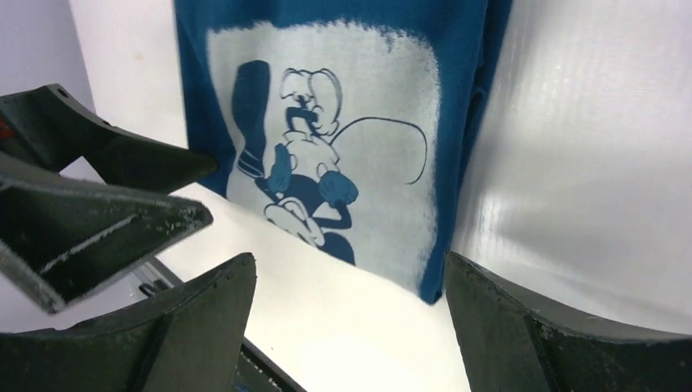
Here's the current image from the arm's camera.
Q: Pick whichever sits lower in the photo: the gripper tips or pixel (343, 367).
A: Pixel (343, 367).
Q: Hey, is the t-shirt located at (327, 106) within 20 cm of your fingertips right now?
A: Yep.
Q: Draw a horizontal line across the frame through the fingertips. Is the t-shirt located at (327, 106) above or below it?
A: Above.
